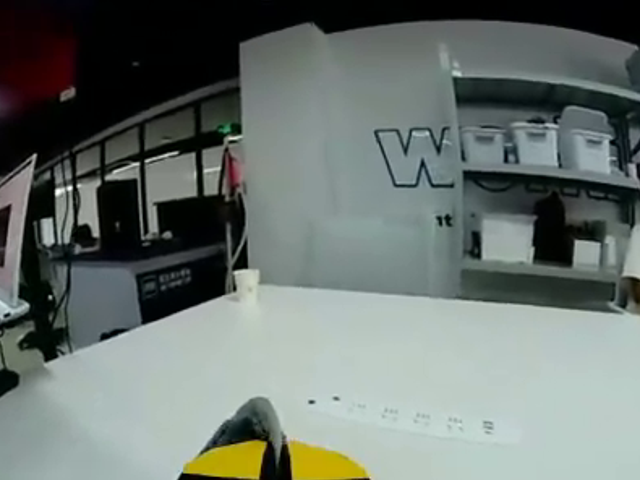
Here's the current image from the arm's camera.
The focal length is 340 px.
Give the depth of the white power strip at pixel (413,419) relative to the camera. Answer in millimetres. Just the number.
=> 354
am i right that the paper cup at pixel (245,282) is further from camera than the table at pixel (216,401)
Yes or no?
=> yes
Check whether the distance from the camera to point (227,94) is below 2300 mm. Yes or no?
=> no
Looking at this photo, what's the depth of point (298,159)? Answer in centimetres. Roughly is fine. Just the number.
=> 258
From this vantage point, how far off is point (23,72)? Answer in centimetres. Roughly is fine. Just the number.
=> 31
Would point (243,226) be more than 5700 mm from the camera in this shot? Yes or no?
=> no
